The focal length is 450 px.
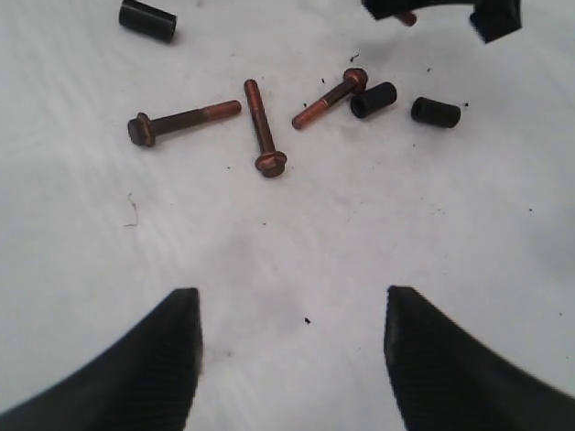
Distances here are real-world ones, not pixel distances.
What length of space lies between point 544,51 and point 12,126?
468mm

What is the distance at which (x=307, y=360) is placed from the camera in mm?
247

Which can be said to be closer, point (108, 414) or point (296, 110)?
point (108, 414)

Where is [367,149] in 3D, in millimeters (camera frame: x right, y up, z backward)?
(57, 47, -322)

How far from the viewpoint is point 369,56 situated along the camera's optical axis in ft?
1.188

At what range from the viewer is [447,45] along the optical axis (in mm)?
402

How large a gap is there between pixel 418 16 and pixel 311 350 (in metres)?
0.316

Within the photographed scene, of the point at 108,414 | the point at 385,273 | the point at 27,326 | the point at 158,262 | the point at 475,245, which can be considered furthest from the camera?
the point at 475,245

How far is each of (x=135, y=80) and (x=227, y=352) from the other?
0.174 meters

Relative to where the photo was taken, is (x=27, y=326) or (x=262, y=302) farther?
(x=262, y=302)

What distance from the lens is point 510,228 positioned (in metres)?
0.337

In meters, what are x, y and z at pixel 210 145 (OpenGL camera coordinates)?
(-0.048, 0.044, -0.281)

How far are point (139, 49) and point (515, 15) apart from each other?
0.221 m

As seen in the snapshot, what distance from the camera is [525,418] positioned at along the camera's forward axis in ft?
0.209

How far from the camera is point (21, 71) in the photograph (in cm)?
26.0

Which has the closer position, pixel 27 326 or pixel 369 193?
pixel 27 326

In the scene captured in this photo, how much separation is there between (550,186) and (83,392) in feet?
1.279

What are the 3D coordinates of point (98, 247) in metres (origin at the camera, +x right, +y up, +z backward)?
(-0.097, -0.016, -0.235)

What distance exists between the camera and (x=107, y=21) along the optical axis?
0.293 meters

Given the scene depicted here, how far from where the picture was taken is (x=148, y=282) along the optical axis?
0.775 feet

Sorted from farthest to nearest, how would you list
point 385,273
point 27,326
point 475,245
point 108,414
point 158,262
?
point 475,245, point 385,273, point 158,262, point 27,326, point 108,414

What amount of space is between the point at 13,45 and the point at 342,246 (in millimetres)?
230

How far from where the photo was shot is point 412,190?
0.320 meters
